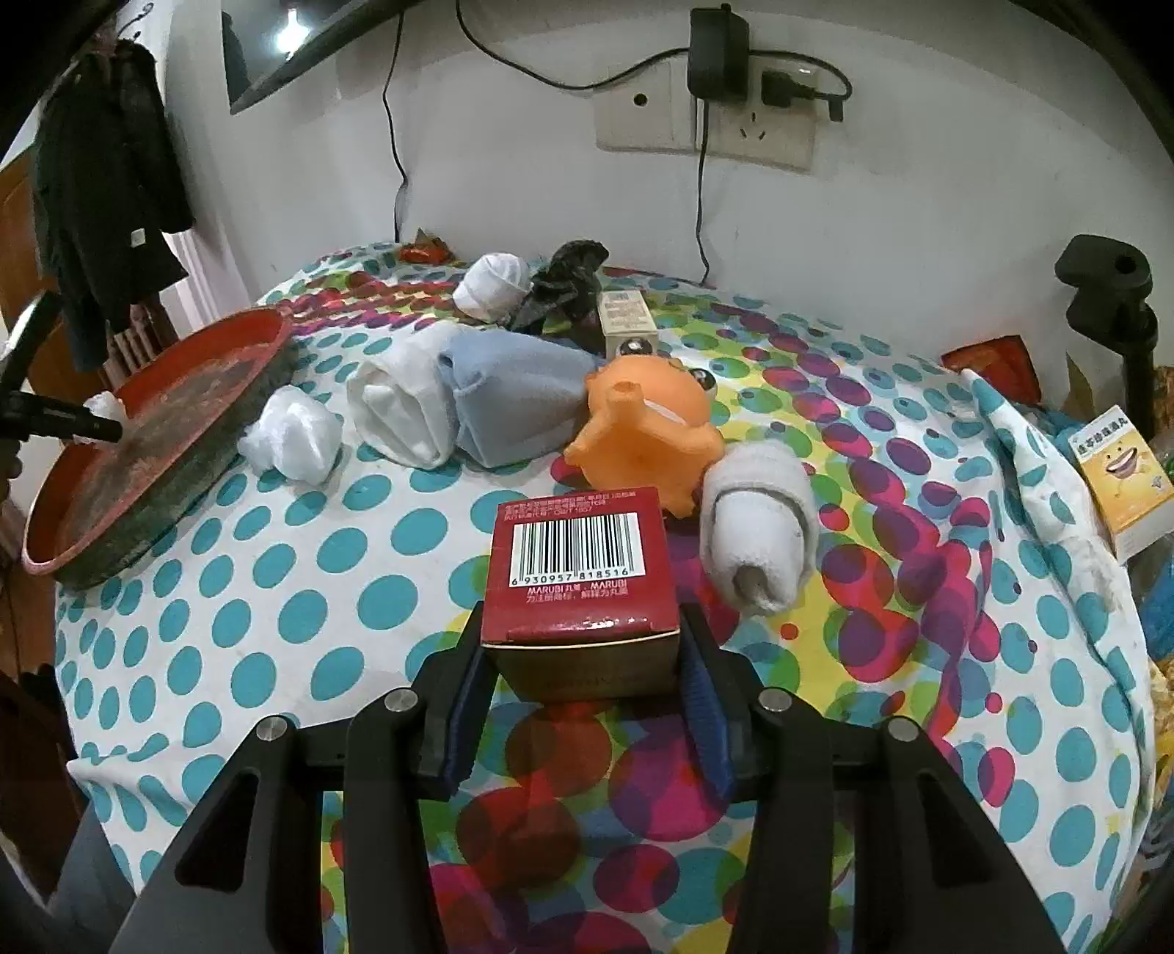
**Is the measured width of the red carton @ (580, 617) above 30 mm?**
yes

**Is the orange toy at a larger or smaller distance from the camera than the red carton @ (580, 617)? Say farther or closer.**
farther

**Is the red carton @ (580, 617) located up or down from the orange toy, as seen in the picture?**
down

